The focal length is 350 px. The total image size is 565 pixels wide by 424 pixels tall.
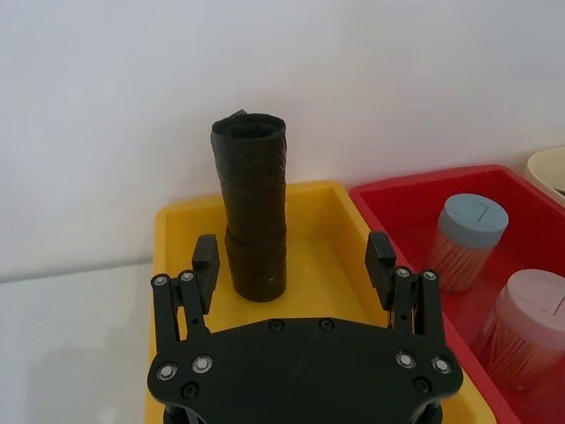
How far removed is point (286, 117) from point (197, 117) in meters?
0.078

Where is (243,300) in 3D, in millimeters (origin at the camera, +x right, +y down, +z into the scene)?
(-37, 84, 331)

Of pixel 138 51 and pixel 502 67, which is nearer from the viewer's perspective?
pixel 138 51

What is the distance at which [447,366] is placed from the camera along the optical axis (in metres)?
0.103

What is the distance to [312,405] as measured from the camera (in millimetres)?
93

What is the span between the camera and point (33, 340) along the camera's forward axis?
0.309m

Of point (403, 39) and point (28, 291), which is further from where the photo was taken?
point (28, 291)

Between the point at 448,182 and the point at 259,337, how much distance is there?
329mm

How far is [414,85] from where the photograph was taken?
0.310m

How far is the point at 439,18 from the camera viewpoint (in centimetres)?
28.0

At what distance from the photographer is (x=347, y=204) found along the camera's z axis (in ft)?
1.108

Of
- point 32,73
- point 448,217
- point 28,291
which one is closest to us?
point 32,73

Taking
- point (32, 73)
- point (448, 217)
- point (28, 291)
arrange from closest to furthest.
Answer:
point (32, 73) < point (448, 217) < point (28, 291)

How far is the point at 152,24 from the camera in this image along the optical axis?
0.247 metres

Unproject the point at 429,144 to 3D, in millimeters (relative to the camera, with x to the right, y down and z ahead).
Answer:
(151, -70, 353)

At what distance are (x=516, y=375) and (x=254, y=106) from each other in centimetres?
29.0

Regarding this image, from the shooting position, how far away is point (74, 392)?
0.275 meters

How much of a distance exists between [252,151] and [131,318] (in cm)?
21.4

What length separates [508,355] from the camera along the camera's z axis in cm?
24.6

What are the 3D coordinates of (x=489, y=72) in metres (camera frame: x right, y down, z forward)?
(0.195, -0.131, 0.322)

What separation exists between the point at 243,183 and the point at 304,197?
0.128 meters

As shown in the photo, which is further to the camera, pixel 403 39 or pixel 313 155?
pixel 313 155

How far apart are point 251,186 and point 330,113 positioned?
120 mm
